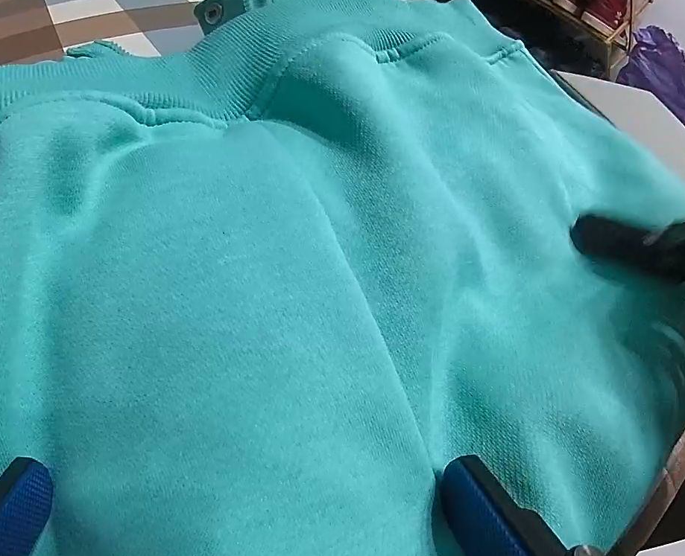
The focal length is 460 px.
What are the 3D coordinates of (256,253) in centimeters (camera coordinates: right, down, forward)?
(-2.0, -0.6, 11.0)

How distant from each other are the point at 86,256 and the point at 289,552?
0.086 m

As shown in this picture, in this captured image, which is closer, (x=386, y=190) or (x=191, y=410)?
(x=191, y=410)

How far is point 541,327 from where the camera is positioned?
0.449 feet

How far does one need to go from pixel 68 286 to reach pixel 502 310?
0.398ft

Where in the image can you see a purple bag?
(671, 72)

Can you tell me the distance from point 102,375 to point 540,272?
13.8cm

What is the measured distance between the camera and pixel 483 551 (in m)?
0.081

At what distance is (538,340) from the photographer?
13.3 cm

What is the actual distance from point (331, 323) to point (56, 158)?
0.093m

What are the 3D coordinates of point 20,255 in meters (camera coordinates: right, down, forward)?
(-0.081, -0.008, 0.098)

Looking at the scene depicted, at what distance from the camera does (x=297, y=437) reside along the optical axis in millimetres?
89

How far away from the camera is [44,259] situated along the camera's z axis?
3.99 inches

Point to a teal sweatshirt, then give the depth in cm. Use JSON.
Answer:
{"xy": [209, 272], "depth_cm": 10.4}

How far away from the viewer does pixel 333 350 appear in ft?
0.337

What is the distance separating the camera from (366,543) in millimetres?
84

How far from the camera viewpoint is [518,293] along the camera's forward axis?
141 mm

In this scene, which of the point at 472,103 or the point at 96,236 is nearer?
the point at 96,236
